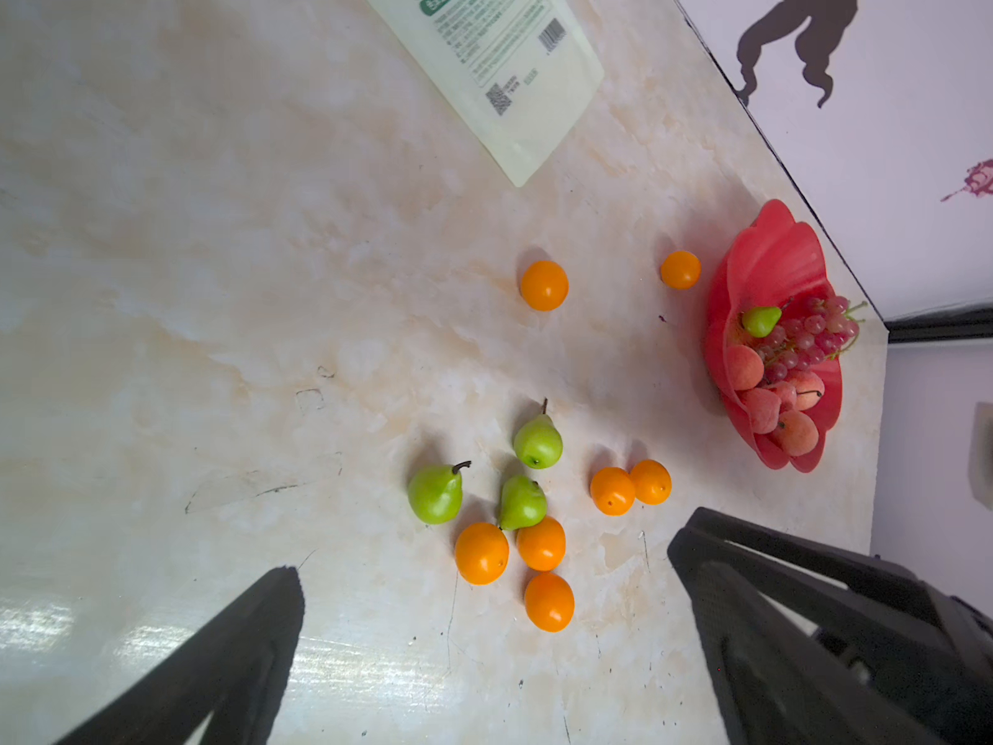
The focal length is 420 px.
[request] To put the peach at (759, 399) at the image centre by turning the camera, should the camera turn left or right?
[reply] right
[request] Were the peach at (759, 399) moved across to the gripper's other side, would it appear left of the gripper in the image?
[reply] yes
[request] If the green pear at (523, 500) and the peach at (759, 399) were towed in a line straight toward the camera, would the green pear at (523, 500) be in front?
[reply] yes
